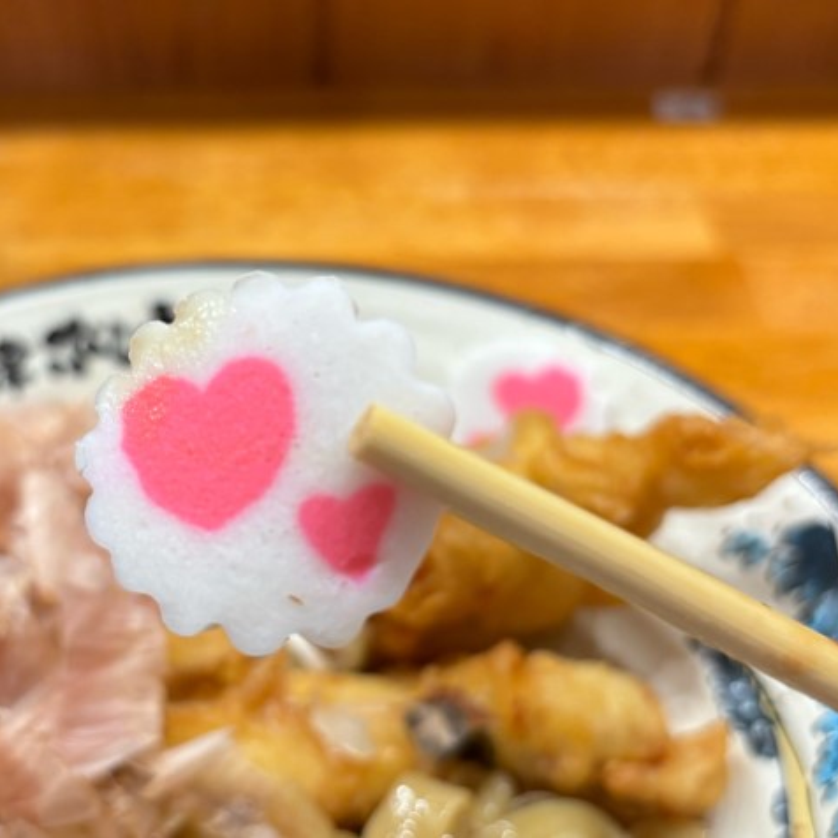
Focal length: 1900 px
How long is the tempura piece at (495, 696), as best you can tell? Roughly is fine. Tell me briefly. Answer: Around 8 cm long.
Estimate the camera's range to the tempura piece at (495, 696). Roughly is fine. Tell me briefly. Answer: About 29 cm from the camera.
